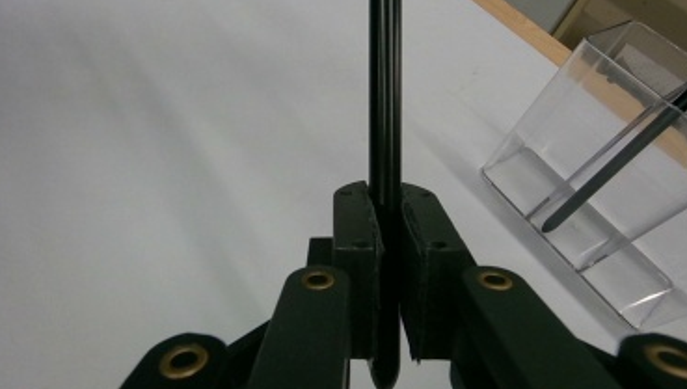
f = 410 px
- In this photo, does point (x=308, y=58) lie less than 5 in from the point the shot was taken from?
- No.
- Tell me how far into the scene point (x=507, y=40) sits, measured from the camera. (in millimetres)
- 382 mm from the camera.
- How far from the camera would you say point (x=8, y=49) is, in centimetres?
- Its depth is about 23.0 cm.
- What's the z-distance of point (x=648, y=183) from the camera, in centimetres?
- I'd say 18.5 cm.
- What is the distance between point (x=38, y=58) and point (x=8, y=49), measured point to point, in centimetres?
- Just about 1.7 cm.
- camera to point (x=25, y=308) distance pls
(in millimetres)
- Around 157 mm.
